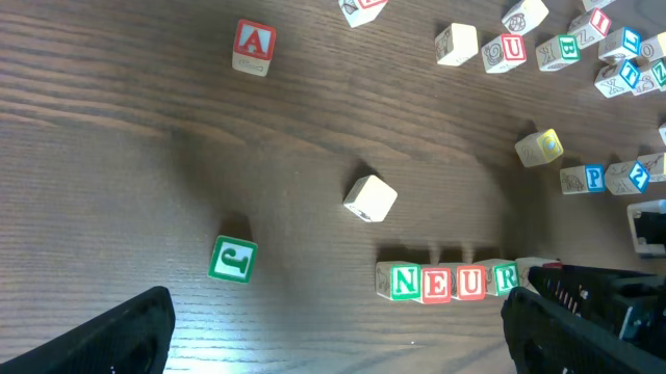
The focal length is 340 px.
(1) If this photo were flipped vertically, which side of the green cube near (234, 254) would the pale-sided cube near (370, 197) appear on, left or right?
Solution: Right.
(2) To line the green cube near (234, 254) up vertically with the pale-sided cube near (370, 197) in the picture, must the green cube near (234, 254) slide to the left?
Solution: No.
